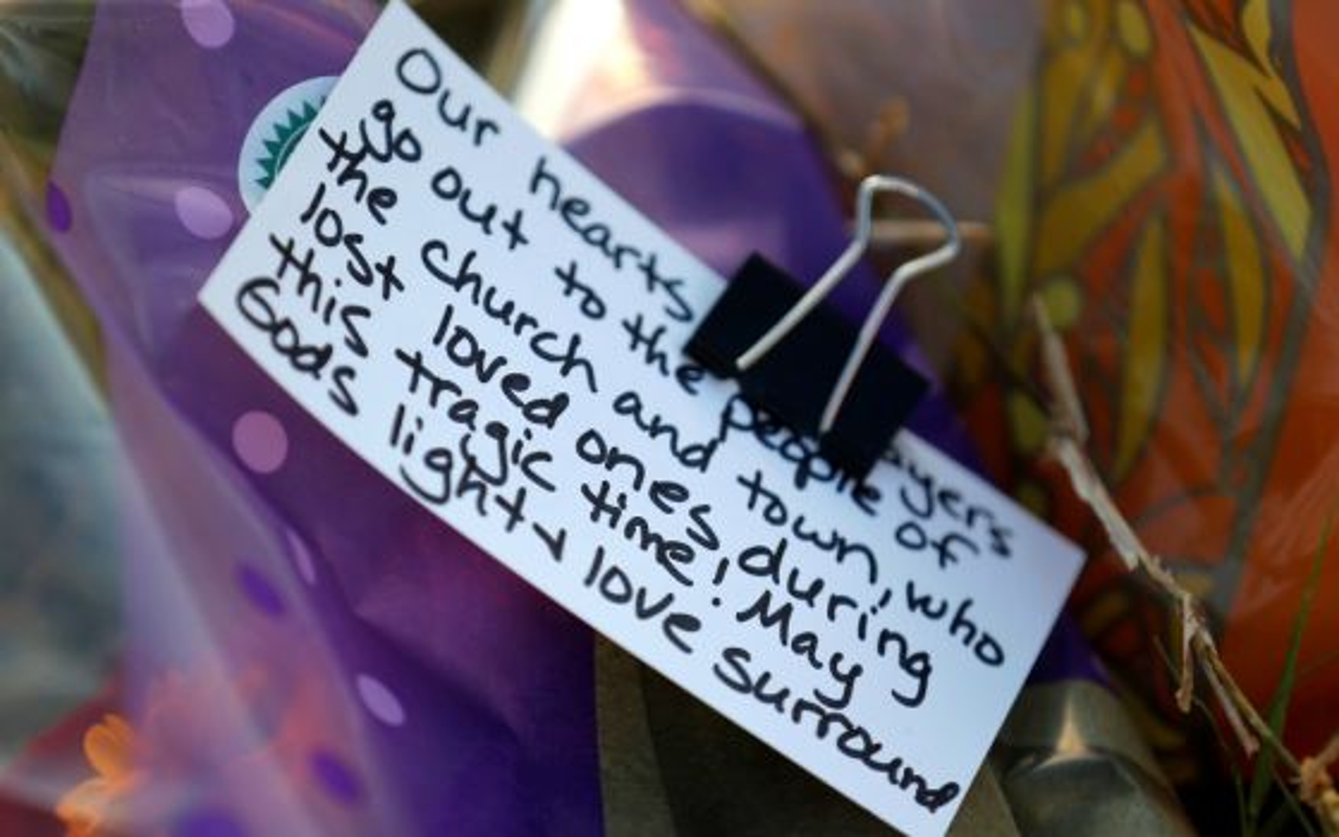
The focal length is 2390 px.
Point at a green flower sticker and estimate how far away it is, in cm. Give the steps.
Location: (278, 137)
Edge pixels: (242, 202), (319, 77)
Size in pixels = √((319 − 242)² + (202 − 77)²) = 147 px
Real size ≈ 1.3 cm
Depth = focal length × real size ÷ size in pixels = 2390 × 1.3 ÷ 147 = 21.1 cm
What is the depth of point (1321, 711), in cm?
23.4
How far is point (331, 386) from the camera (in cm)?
20.7
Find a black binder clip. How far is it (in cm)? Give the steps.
Location: (823, 345)
Edge pixels: (785, 422), (905, 180)
Size in pixels = √((905 − 785)² + (422 − 180)²) = 270 px
Real size ≈ 2.6 cm
Depth = focal length × real size ÷ size in pixels = 2390 × 2.6 ÷ 270 = 23.0 cm
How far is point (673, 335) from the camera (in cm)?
22.5
